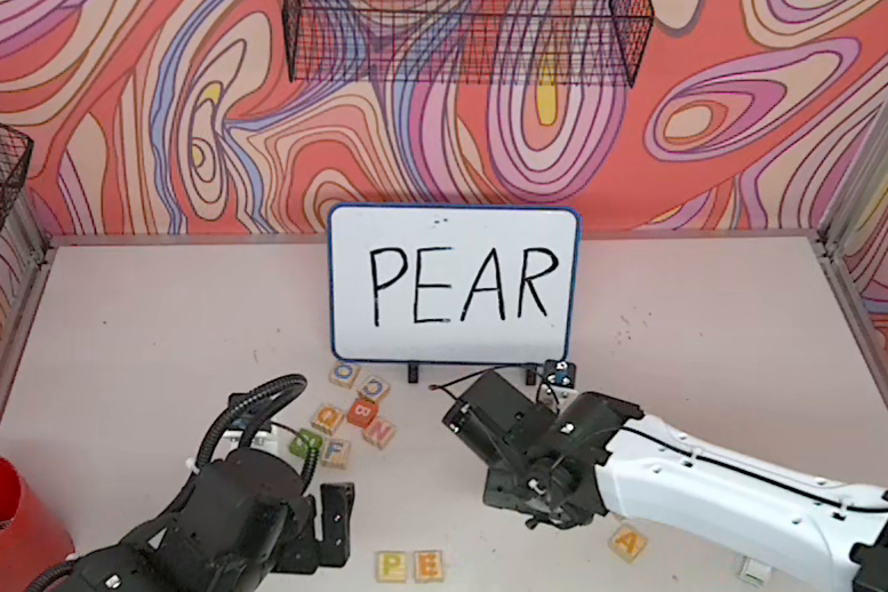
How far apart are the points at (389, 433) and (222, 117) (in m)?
0.475
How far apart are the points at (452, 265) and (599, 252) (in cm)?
30.2
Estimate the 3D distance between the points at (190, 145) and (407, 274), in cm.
36.9
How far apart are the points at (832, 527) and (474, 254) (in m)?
0.579
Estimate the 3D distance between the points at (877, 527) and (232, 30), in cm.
85.4
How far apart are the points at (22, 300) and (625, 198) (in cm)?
88.8
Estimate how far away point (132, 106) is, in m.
1.092
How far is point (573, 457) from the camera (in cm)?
59.9
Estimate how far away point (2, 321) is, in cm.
118.3
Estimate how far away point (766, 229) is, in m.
1.276
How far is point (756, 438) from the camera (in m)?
1.024
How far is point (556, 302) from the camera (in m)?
1.023
